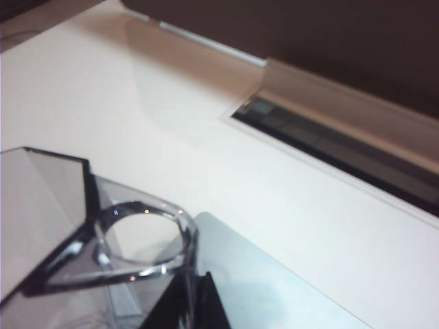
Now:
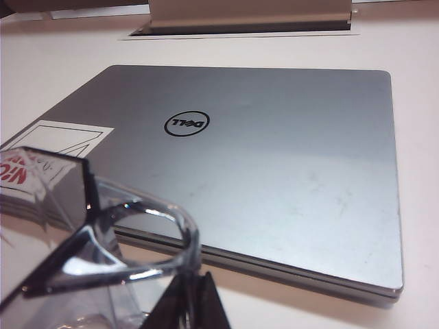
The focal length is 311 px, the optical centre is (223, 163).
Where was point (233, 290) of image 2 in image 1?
out of view
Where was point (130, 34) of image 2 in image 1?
[234, 113]
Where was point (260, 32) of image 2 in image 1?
[380, 180]
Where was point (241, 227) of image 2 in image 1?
out of view
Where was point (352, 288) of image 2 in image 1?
out of view
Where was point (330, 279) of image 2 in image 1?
out of view
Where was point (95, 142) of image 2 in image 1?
out of view
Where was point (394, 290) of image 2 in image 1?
out of view
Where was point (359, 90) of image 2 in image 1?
out of view
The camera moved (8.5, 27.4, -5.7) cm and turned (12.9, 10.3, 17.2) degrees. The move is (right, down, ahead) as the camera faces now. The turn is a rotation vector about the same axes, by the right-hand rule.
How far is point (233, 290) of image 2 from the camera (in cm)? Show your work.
Match in image 1: out of view, so can't triangulate
Estimated depth ~ 17.2 cm
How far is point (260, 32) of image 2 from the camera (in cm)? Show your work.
Match in image 1: (380, 180)
Lens distortion: small
Without the rotation = (380, 180) rotated by (-12.9, -10.3, -17.2) degrees = (326, 210)
Shift in y = 210 - 32 = 178 px
Pixels from centre = 210 - 163 = 47 px
Depth = (focal length * move down - pixels from centre * move ahead) / shift = (311 * 27.4 - 47 * (-5.7)) / 178 = (8521.4 - (-267.9)) / 178 = 8789.3 / 178 = 49.4 cm
